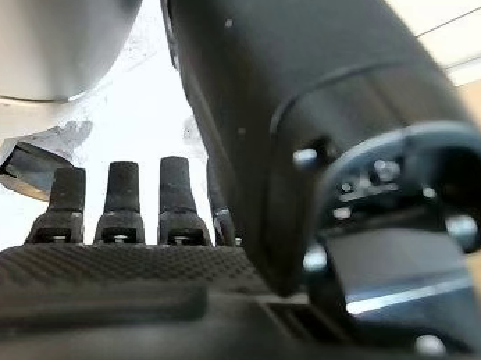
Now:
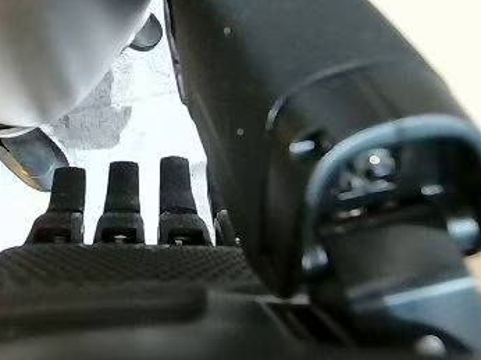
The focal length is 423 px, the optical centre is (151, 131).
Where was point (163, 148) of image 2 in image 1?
[155, 116]
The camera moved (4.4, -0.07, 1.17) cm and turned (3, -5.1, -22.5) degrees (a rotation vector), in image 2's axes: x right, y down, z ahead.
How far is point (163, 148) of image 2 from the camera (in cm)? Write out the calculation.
Same point in image 1: (155, 116)
Lens distortion: small
With the camera's turn undone = (155, 116) rotated by (-3, 5.1, 22.5) degrees = (193, 148)
Disparity in x = 193 - 163 = 30 px
Pixels from centre = 193 - 151 = 42 px
Depth = (focal length · move right - pixels from centre · move ahead) / disparity = (423 · 4.4 - 42 · 1.17) / 30 = (1861.2 - 49.14) / 30 = 1812.06 / 30 = 60.4 cm
